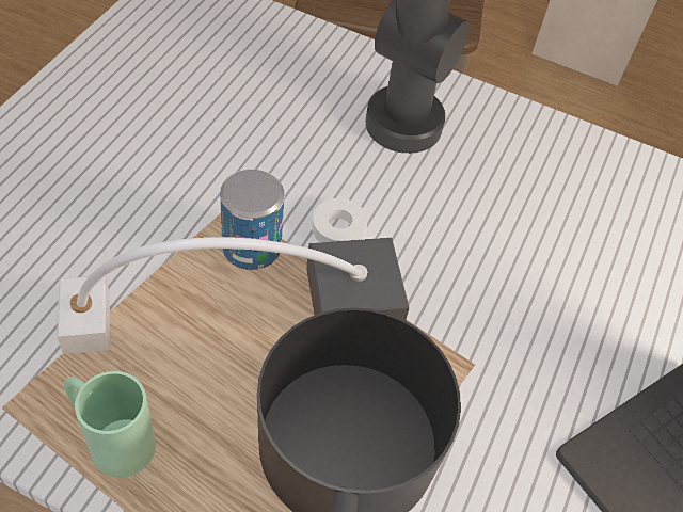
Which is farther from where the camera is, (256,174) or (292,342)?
(256,174)

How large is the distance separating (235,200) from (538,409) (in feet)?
1.379

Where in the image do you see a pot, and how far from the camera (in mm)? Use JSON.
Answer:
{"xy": [354, 413], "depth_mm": 928}

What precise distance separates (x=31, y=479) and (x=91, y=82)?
0.595 meters

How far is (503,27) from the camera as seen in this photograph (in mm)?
2726

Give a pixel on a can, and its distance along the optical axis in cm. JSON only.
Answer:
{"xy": [252, 216], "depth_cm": 94.9}

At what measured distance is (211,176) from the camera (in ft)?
3.686

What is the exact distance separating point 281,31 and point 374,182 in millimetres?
335

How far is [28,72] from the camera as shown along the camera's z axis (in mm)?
2406

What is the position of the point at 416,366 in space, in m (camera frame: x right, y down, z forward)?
(0.081, 0.120, 0.909)

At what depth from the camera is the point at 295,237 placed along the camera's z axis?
1.075m

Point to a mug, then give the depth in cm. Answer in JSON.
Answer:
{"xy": [112, 412], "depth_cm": 87.9}

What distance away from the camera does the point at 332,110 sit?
1.220 meters

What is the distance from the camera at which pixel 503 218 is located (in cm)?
112.6

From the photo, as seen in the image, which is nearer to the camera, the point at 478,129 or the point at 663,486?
the point at 663,486

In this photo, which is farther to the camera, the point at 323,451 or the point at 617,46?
the point at 617,46

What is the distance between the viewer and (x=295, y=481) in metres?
0.790

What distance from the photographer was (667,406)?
961 millimetres

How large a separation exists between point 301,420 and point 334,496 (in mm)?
161

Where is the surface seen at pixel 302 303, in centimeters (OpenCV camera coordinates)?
(-4.7, 5.7, 101.3)
